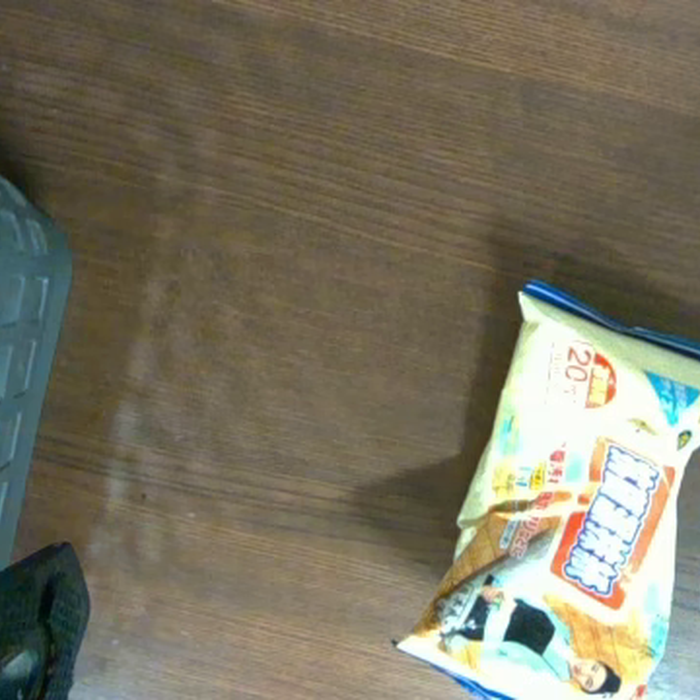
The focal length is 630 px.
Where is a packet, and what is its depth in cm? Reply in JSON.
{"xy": [543, 623], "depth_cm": 31.1}
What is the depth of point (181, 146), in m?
0.347
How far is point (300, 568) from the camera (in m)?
0.363
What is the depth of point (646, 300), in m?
0.350
